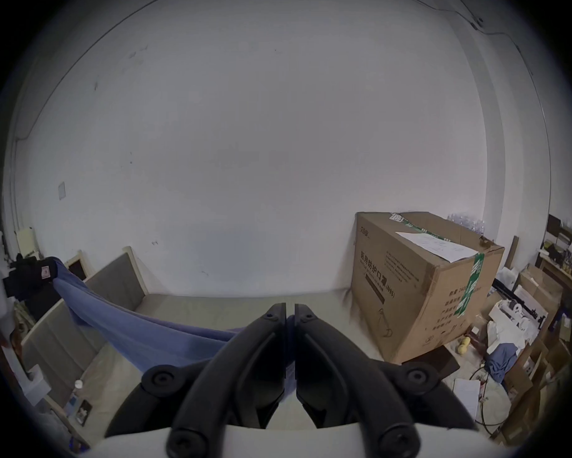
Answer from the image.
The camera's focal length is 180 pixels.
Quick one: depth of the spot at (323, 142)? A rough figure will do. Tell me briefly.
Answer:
807 mm or so.
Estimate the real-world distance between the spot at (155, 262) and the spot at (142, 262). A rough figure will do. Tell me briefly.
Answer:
About 139 mm.
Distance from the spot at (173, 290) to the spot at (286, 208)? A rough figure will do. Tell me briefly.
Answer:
~1012 mm
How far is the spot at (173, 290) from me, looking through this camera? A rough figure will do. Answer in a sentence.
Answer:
The depth is 1083 mm.
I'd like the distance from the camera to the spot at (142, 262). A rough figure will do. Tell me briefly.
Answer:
About 1016 mm from the camera.
